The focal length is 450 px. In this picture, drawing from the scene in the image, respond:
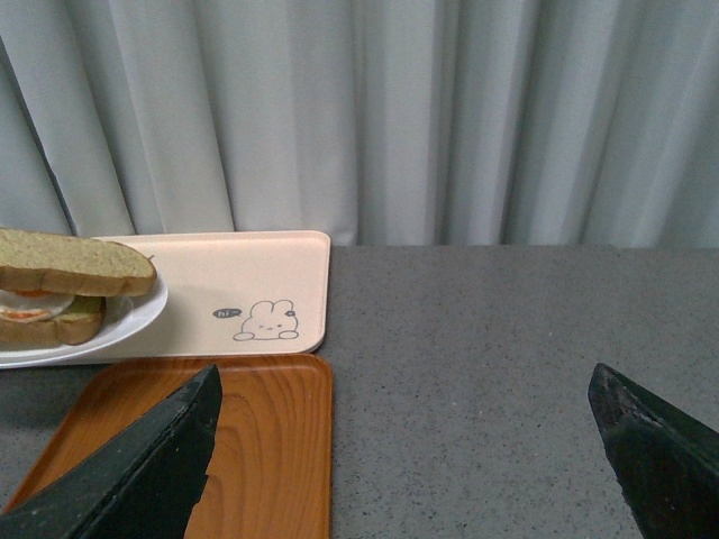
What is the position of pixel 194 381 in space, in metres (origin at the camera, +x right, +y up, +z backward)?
(-0.034, -0.022, -0.090)

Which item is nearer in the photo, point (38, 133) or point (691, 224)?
point (38, 133)

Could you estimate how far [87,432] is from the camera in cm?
36.7

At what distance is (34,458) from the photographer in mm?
351

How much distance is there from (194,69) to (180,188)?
0.516 feet

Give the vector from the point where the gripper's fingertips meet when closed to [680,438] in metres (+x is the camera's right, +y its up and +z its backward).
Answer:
(0.046, -0.005, 0.026)

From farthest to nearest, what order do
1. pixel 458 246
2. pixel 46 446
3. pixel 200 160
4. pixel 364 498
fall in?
1. pixel 458 246
2. pixel 200 160
3. pixel 46 446
4. pixel 364 498

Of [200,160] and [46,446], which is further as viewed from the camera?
[200,160]

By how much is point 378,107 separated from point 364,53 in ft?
0.213

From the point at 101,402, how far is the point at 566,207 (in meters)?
0.607

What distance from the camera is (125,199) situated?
2.102 feet

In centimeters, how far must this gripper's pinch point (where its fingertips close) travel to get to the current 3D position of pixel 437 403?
31.2

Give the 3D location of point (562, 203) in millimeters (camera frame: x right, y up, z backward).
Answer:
(283, 99, -626)

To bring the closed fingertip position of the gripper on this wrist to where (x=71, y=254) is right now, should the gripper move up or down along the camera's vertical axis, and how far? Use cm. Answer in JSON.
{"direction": "up", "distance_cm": 4.0}

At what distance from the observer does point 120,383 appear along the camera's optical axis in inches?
16.36

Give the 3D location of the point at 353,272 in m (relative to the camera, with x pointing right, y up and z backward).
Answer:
(-0.010, 0.003, -0.583)

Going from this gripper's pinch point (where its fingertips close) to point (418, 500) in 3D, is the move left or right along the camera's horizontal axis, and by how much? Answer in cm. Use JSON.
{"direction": "right", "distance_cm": 3.3}

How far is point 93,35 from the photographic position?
0.523 m

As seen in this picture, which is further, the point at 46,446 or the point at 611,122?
the point at 611,122

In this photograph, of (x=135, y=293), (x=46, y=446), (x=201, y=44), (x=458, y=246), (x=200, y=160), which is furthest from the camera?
(x=458, y=246)

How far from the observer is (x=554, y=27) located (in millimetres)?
535

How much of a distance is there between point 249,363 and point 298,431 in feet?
0.313

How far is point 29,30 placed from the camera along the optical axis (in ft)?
1.603

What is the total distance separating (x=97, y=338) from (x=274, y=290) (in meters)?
0.211

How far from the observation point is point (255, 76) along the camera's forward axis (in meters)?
0.535

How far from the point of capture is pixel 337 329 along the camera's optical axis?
1.583 ft

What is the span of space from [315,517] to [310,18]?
0.494 meters
